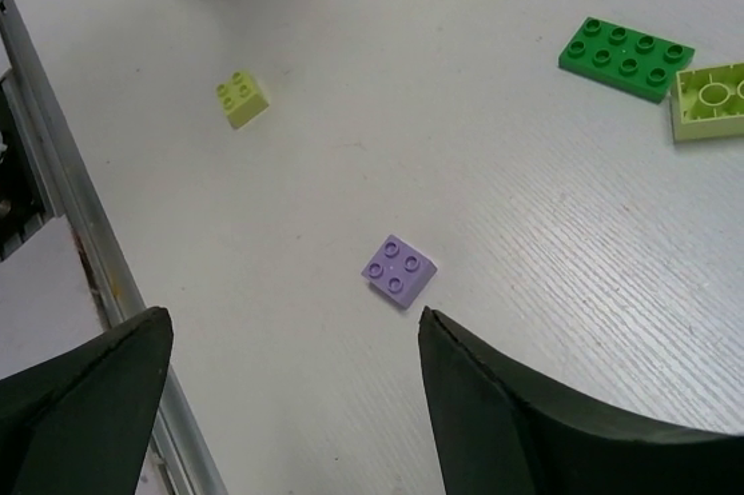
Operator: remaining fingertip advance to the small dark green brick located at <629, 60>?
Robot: 0.201m
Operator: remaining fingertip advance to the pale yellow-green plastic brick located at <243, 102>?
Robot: 0.274m
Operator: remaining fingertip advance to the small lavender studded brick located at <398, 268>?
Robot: 0.115m
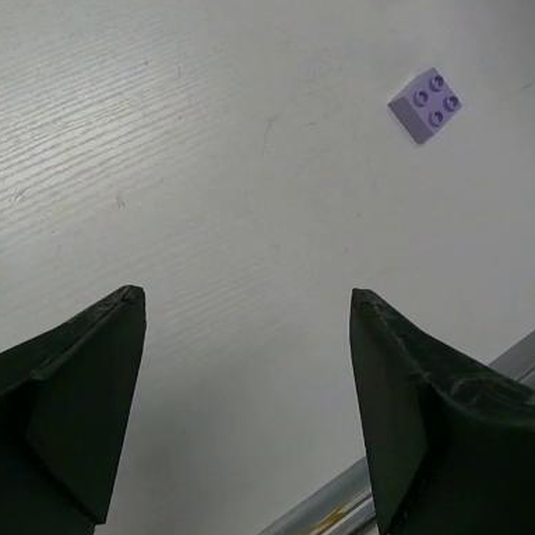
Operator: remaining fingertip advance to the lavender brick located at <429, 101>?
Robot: 0.202m
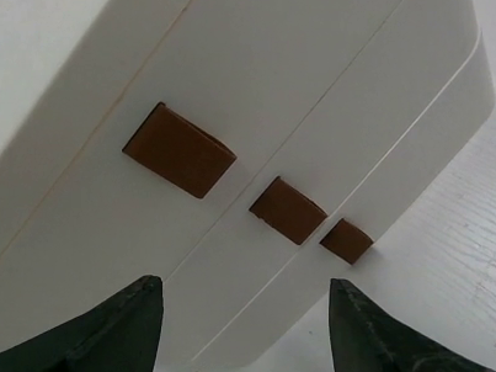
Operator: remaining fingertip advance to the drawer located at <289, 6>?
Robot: 0.073m
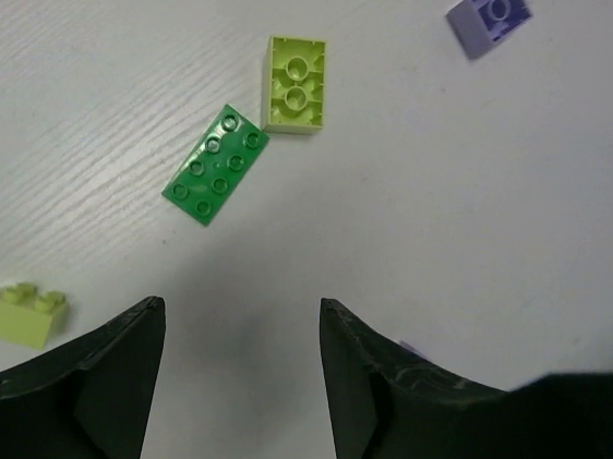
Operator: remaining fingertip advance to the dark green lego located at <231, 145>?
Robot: 0.124m
